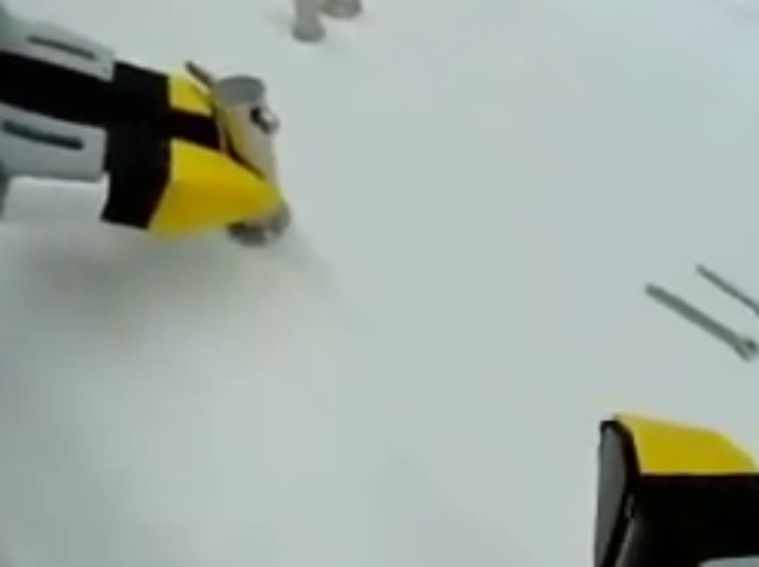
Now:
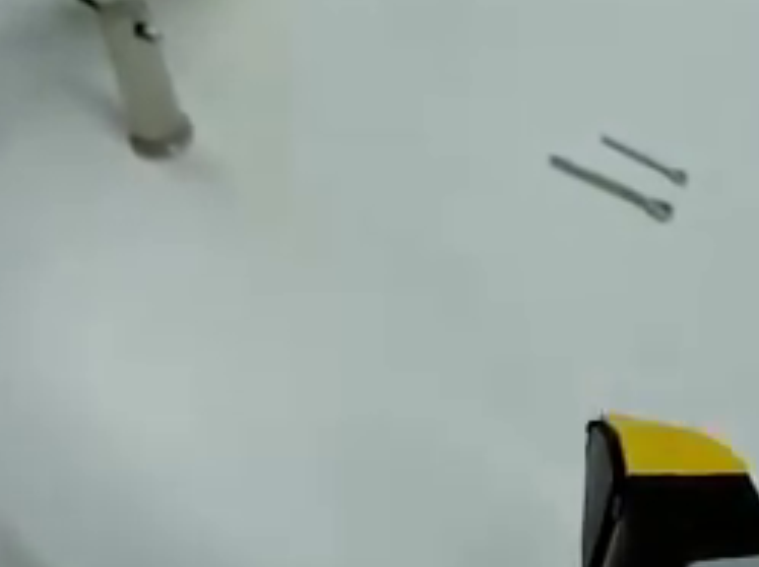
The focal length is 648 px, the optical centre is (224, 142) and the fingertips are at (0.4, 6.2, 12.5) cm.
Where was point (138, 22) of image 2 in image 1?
[255, 107]
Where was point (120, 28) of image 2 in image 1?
[234, 110]
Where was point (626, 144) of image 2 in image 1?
[720, 276]
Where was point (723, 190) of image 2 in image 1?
out of view
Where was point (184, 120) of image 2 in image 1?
[283, 207]
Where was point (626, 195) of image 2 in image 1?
[716, 330]
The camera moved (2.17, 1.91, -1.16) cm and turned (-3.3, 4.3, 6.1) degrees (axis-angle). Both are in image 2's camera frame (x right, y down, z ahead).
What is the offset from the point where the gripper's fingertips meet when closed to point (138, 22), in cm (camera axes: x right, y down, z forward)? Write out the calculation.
Same point in image 1: (255, 107)
Lens distortion: small
Corrected for the turn = (255, 107) rotated by (3.3, -4.3, -6.1) degrees = (201, 69)
Disparity in x = 201 − 138 = 63 px
Pixels from centre = 201 − 224 = -23 px
Depth = (focal length × move right − pixels from centre × move ahead) / disparity = (648 × 2.17 − (-23) × (-1.16)) / 63 = (1406.16 − 26.68) / 63 = 1379.48 / 63 = 21.9 cm
Right of the camera = (x − centre x) × depth / focal length = (138 − 224) × 21.9 / 648 = -2.9 cm
Down from the camera = (y − centre y) × depth / focal length = (22 − 142) × 21.9 / 648 = -4.1 cm
Offset = (right, down, depth) − fingertips = (-2.9, -4.1, 21.9) − (0.4, 6.2, 12.5) = (-3.3, -10.3, 9.4) cm
If I closed now, would that point be between the fingertips? no
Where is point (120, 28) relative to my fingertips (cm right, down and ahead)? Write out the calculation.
Same point in image 1: (234, 110)
Lens distortion: small
Corrected for the turn = (234, 110) rotated by (3.3, -4.3, -6.1) degrees = (180, 74)
Disparity in x = 180 − 120 = 60 px
Pixels from centre = 180 − 224 = -44 px
Depth = (focal length × move right − pixels from centre × move ahead) / disparity = (648 × 2.17 − (-44) × (-1.16)) / 60 = (1406.16 − 51.04) / 60 = 1355.12 / 60 = 22.6 cm
Right of the camera = (x − centre x) × depth / focal length = (120 − 224) × 22.6 / 648 = -3.6 cm
Down from the camera = (y − centre y) × depth / focal length = (28 − 142) × 22.6 / 648 = -4.0 cm
Offset = (right, down, depth) − fingertips = (-3.6, -4.0, 22.6) − (0.4, 6.2, 12.5) = (-4.0, -10.2, 10.1) cm
If I closed now, would that point be between the fingertips? no
